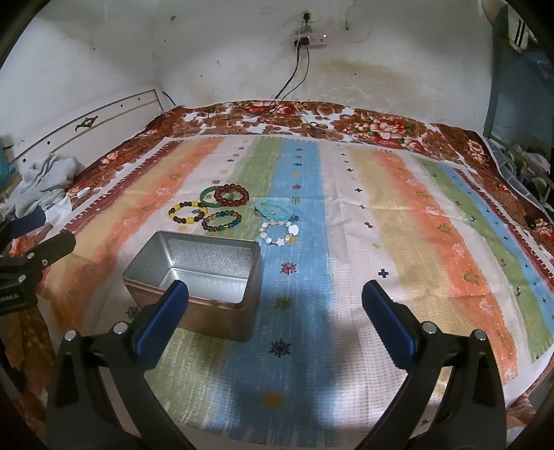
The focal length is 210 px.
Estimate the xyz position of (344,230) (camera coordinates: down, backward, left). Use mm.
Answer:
(10, -359, -118)

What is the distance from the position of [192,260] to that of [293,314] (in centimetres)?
15.1

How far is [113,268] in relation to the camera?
269mm

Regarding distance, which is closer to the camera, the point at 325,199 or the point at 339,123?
the point at 325,199

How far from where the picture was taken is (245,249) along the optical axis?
25.0cm

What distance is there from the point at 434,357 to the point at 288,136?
0.813 meters

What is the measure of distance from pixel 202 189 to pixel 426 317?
49.7 centimetres

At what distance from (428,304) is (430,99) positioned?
1207 mm

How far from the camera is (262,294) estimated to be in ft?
0.855

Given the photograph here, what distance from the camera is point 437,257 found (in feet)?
0.970

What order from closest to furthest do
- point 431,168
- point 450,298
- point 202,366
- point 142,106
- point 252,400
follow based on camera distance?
point 252,400
point 202,366
point 450,298
point 431,168
point 142,106

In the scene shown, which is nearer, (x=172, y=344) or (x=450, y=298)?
(x=172, y=344)

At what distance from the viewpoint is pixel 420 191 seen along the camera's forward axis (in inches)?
18.82

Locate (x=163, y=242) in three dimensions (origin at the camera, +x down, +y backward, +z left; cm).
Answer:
(2.5, -25.9, 15.5)

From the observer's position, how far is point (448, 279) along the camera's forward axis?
9.93 inches

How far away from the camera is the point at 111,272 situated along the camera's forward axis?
0.858ft

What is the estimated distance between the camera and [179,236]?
0.252 metres

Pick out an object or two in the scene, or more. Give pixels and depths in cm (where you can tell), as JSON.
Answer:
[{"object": "yellow-and-brown bracelet", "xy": [187, 212]}, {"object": "bed", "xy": [398, 242], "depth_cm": 33.2}, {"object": "metal tin", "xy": [204, 273], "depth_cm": 28.1}, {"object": "white charm bracelet", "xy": [279, 234]}, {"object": "green bangle", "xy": [210, 196]}, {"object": "red bead bracelet", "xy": [231, 195]}]
